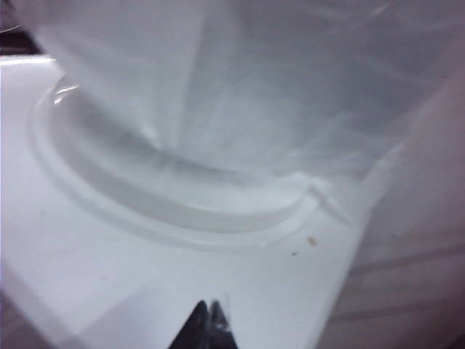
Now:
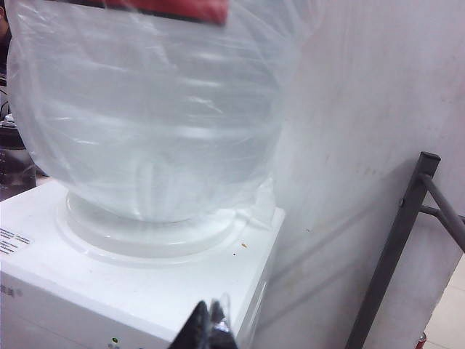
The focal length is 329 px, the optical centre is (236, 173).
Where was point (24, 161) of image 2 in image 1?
hidden
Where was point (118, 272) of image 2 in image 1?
[93, 228]
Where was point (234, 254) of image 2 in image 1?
[294, 253]
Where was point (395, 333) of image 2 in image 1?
out of view
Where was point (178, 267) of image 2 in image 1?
[197, 249]
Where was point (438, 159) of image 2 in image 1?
out of view
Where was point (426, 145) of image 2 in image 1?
out of view
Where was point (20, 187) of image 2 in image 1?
hidden
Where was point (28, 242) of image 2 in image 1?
out of view
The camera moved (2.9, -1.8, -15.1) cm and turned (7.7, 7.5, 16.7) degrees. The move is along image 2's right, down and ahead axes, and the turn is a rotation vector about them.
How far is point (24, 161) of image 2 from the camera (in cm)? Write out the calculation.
Match in image 1: hidden, so can't triangulate
Estimated depth ≈ 67.4 cm
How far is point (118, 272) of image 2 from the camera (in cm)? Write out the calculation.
Match in image 1: (93, 228)
Lens distortion: small
Without the rotation = (93, 228) rotated by (-7.7, -7.5, -16.7) degrees = (63, 330)
Disparity in y = 330 − 272 = 58 px
Pixels from centre = 330 − 173 = 157 px
Depth = (focal length × move down − pixels from centre × move ahead) ÷ disparity = (329 × (-1.8) − 157 × (-15.1)) ÷ 58 = (-592.2 − (-2370.7)) ÷ 58 = 1778.5 ÷ 58 = 30.7 cm
